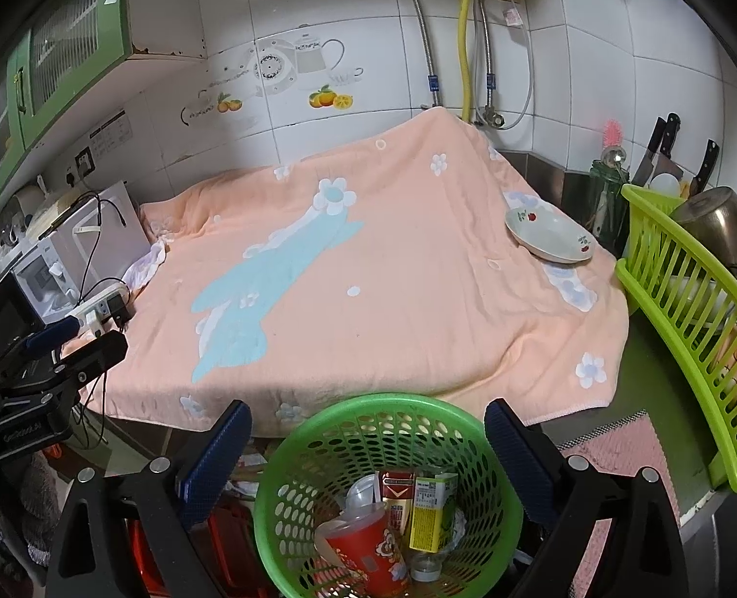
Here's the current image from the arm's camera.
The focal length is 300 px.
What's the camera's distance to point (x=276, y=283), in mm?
477 mm
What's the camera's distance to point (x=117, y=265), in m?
0.543 m
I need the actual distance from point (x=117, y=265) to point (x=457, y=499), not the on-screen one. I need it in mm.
862 mm
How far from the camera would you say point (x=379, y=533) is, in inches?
9.7 in
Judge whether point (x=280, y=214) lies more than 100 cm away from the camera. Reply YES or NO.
NO
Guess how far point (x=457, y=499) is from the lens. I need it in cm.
34.3 cm
